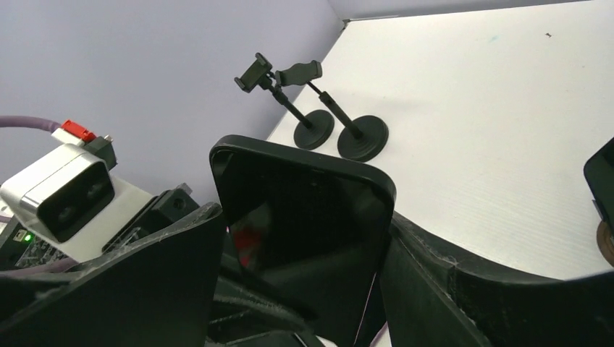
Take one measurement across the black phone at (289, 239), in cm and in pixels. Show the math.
Real span ≈ 6.6 cm
Opposite edges: (229, 226), (382, 261)
Span in pixels = √((382 − 229)² + (261 − 226)²) = 157 px
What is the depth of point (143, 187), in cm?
77.1
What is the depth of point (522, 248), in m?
0.39
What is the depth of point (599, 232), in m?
0.35
